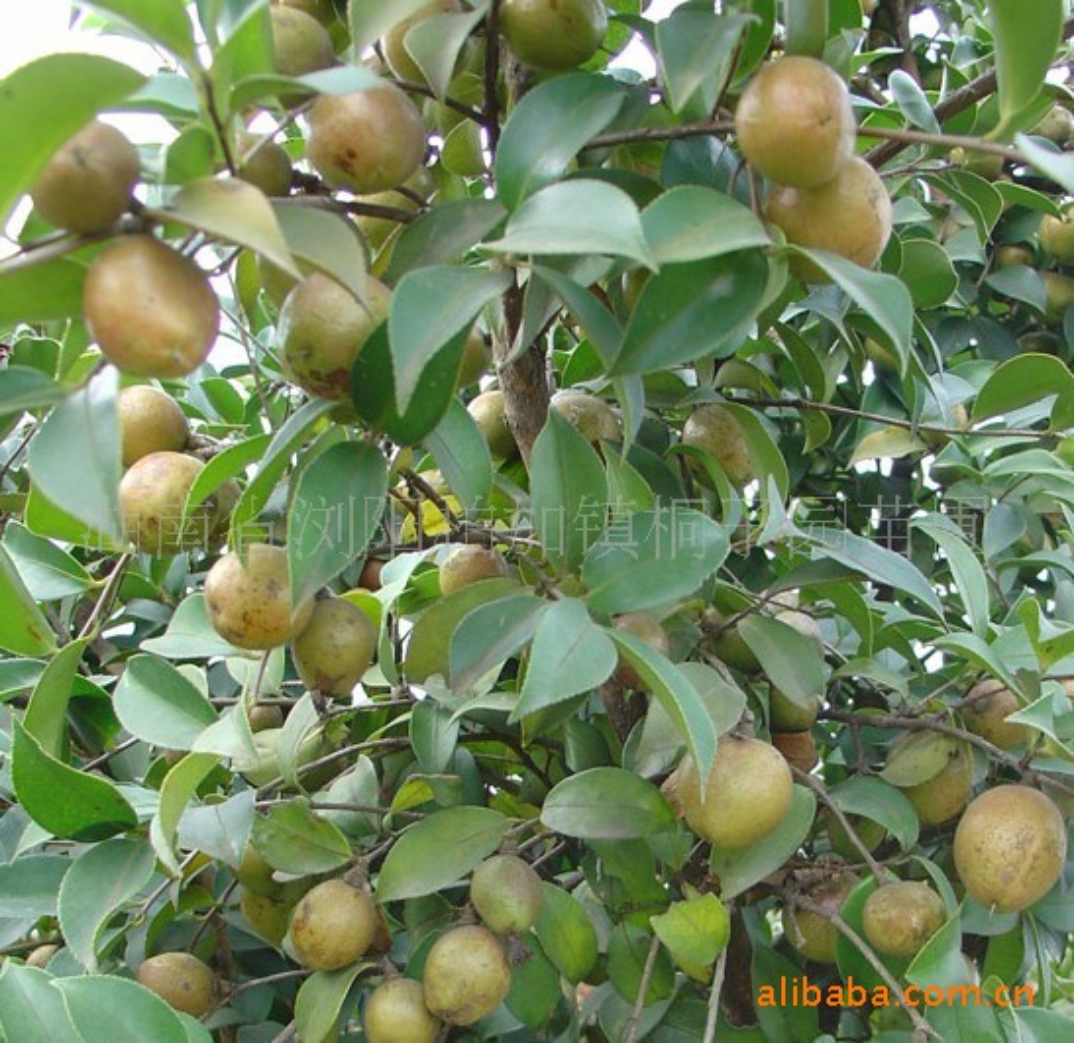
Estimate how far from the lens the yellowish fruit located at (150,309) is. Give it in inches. 19.6 inches
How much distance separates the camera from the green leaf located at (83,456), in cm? 50.1 centimetres
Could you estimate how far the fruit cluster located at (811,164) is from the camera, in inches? 22.4 inches
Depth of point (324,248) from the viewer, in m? 0.520 metres
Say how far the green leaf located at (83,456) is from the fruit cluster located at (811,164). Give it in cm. 23.4 centimetres
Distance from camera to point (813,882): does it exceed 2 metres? Nope
